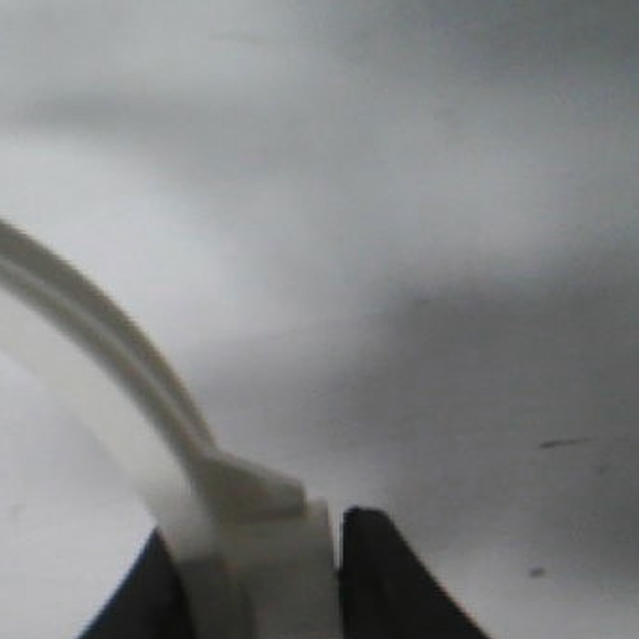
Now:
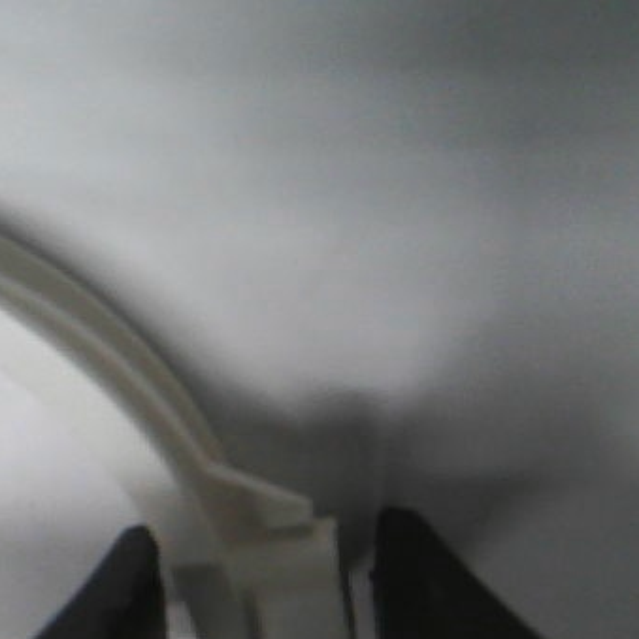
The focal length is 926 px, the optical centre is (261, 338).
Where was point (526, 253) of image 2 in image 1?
out of view
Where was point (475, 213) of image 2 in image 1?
out of view
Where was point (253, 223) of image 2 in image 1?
out of view
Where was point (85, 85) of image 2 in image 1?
out of view
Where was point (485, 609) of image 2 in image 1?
on the gripper
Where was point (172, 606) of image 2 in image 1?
on the gripper
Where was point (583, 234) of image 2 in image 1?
out of view
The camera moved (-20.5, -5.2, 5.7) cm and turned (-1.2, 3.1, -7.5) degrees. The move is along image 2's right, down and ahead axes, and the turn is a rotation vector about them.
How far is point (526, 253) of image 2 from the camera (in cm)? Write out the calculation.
Match in image 1: out of view, so can't triangulate
Estimated depth ≈ 11.4 cm
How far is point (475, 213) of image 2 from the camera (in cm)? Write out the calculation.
Match in image 1: out of view, so can't triangulate
Estimated depth ≈ 11.3 cm
